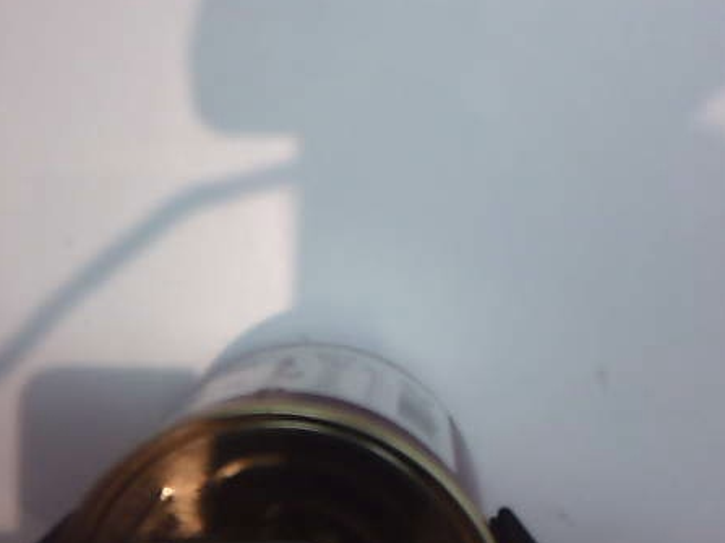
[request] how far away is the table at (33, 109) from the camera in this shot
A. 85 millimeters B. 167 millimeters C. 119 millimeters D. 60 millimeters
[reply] C.
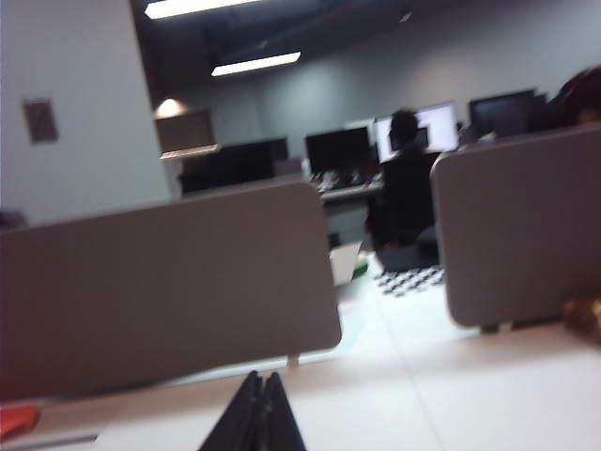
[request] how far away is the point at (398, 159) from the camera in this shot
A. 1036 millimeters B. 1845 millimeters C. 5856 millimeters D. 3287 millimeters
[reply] D.
